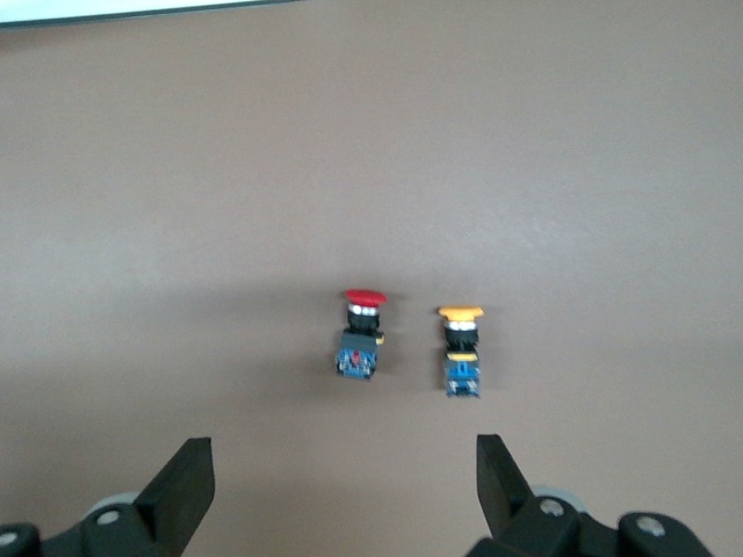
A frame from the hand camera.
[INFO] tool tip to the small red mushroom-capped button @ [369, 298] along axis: 242 mm.
